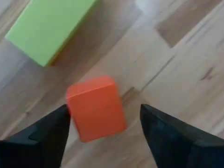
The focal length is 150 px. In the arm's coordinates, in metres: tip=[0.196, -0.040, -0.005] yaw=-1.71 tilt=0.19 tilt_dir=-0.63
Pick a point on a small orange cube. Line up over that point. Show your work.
Small orange cube: at (96, 108)
Spot straight below the gripper: (107, 111)
Error right in the picture ≈ -0.010 m
Error up in the picture ≈ 0.011 m
Picture right, in the arm's axes = (cos(yaw), sin(yaw)) = (cos(-1.71), sin(-1.71)) = (-0.139, -0.990)
Picture up, in the arm's axes = (-sin(yaw), cos(yaw)) = (0.990, -0.139)
Move = error right × picture right + error up × picture up = -0.010 × (-0.139, -0.990) + 0.011 × (0.990, -0.139) = (0.012, 0.008) m
Target = tip + move = (0.196, -0.040) + (0.012, 0.008) = (0.208, -0.032) m
Length of the move = √(0.012² + 0.008²) = 0.014 m
Lined up already (within 0.02 m)? 0.014 < 0.02, so yes
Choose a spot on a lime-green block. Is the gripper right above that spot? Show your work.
Lime-green block: at (48, 26)
Spot straight below the gripper: (107, 111)
Error right in the picture ≈ -0.036 m
Error up in the picture ≈ 0.058 m
Picture right, in the arm's axes = (cos(yaw), sin(yaw)) = (cos(-1.71), sin(-1.71)) = (-0.139, -0.990)
Picture up, in the arm's axes = (-sin(yaw), cos(yaw)) = (0.990, -0.139)
Move = error right × picture right + error up × picture up = -0.036 × (-0.139, -0.990) + 0.058 × (0.990, -0.139) = (0.062, 0.028) m
Target = tip + move = (0.196, -0.040) + (0.062, 0.028) = (0.258, -0.012) m
Length of the move = √(0.062² + 0.028²) = 0.068 m
Lined up (within 0.02 m)? 0.068 ≥ 0.02, so no
